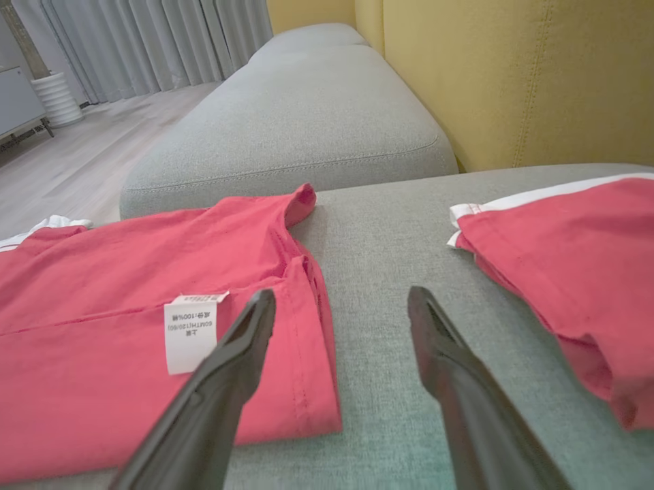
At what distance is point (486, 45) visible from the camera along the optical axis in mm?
454

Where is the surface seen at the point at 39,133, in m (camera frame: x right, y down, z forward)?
(-2.298, -0.890, 2.728)

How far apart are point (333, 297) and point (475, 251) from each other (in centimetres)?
8.6

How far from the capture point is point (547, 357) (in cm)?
14.8

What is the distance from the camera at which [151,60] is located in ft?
10.715

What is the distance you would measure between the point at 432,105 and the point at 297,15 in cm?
221.2

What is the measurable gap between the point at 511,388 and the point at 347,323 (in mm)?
83

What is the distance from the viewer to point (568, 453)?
11.5cm

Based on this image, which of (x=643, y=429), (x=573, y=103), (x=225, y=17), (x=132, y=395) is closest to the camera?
(x=643, y=429)

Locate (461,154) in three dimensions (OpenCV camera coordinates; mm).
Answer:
(225, -152, 565)

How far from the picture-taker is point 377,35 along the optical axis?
137.7 centimetres

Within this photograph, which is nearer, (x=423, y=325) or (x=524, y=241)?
(x=423, y=325)

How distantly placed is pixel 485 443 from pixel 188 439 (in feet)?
0.180

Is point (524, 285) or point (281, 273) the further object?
point (281, 273)

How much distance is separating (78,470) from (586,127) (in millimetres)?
555

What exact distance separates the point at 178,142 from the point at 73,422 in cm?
55.4

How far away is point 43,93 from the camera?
262.5 centimetres

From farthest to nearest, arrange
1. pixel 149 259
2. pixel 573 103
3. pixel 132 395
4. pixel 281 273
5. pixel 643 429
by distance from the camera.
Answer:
pixel 573 103
pixel 149 259
pixel 281 273
pixel 132 395
pixel 643 429

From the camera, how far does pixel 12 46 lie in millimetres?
2631

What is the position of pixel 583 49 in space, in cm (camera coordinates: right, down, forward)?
(27.6, -21.1, 35.8)

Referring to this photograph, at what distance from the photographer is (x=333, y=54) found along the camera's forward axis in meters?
1.088

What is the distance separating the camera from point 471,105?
51.7cm

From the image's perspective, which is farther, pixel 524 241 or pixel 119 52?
pixel 119 52
